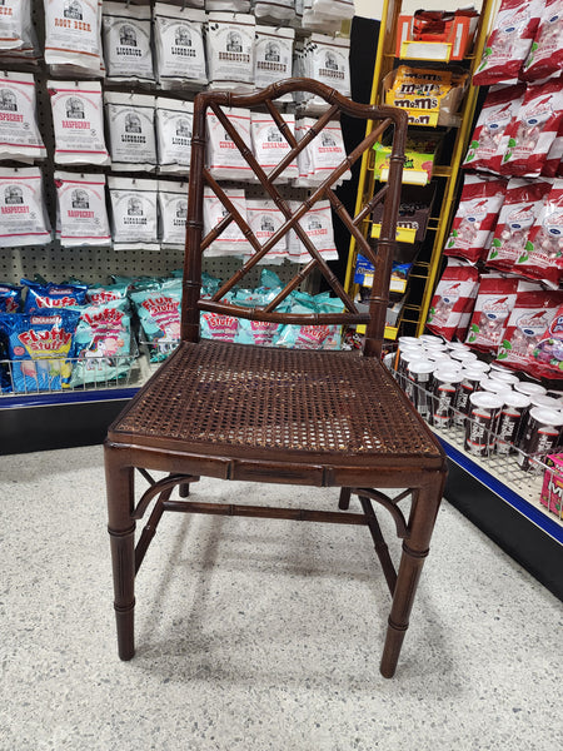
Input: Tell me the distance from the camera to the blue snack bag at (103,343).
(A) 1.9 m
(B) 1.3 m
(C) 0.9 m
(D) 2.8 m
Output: (B) 1.3 m
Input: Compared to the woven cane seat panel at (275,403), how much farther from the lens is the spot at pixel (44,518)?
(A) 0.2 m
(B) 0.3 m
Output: (B) 0.3 m
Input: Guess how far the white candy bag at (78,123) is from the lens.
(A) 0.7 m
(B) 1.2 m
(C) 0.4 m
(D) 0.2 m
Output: (B) 1.2 m
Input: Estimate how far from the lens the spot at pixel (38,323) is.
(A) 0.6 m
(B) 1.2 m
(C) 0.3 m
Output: (B) 1.2 m
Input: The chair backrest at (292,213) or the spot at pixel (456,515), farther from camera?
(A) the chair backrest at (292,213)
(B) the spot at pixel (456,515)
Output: (B) the spot at pixel (456,515)
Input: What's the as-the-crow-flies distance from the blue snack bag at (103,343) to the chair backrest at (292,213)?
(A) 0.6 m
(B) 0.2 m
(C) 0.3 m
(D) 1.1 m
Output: (A) 0.6 m
